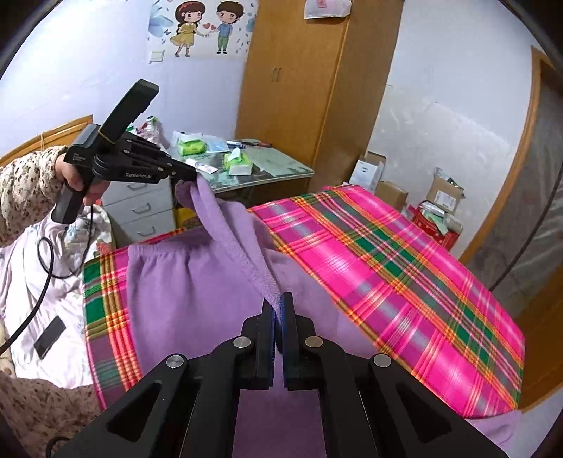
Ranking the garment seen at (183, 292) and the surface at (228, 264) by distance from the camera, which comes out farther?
The surface at (228, 264)

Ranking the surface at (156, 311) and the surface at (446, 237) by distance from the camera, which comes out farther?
The surface at (446, 237)

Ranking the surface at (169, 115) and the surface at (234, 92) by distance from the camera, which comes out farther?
The surface at (234, 92)

